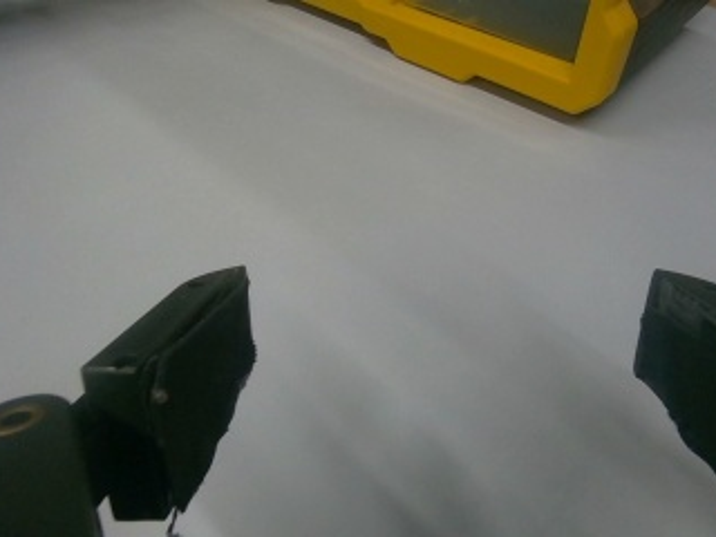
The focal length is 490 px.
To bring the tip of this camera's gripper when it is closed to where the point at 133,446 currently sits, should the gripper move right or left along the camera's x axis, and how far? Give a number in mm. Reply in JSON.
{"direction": "left", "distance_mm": 47}

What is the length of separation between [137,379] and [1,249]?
19.6 centimetres

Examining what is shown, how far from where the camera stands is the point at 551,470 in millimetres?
136

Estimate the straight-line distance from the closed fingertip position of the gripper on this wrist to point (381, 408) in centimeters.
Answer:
5.8

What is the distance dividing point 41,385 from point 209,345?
0.13 meters

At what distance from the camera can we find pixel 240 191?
0.738 ft

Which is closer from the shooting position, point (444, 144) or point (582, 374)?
point (582, 374)

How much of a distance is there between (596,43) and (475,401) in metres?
0.16

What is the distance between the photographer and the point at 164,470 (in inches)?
2.65

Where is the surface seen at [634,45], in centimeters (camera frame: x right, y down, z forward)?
(12.8, -10.3, 21.4)

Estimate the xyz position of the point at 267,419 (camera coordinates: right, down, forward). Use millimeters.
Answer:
(-28, 48, 156)

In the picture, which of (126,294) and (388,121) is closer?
(126,294)

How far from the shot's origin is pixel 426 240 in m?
0.20

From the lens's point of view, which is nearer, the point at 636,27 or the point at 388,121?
the point at 636,27

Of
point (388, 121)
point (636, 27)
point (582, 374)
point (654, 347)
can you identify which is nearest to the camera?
point (654, 347)

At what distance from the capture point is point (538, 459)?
138mm

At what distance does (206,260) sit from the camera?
0.659 ft

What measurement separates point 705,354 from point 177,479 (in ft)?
0.27

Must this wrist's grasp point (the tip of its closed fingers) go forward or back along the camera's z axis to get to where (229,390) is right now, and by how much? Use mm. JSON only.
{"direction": "back", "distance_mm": 27}

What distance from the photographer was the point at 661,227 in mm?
188

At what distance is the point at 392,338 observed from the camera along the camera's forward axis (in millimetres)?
169

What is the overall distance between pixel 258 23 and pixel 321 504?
307mm

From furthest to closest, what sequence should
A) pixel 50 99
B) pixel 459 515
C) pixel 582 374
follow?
1. pixel 50 99
2. pixel 582 374
3. pixel 459 515

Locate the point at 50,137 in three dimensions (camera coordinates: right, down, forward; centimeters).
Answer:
(-16.0, -6.9, 26.6)

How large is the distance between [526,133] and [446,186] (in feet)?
0.19

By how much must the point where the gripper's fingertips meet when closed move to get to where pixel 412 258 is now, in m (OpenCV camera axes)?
(0.004, -0.010, 0.079)

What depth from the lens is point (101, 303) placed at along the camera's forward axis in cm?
19.2
